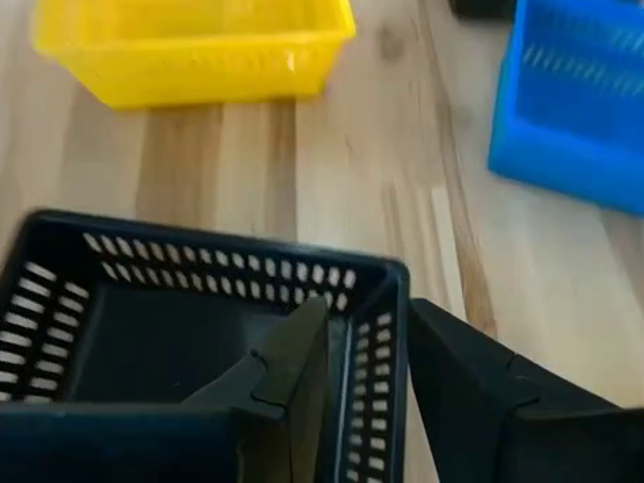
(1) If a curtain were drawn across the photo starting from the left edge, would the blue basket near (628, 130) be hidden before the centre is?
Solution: No.
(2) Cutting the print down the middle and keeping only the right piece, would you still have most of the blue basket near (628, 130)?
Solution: Yes.
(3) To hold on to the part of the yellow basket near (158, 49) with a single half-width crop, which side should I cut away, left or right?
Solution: Right.
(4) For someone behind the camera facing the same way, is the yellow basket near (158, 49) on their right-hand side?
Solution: No.
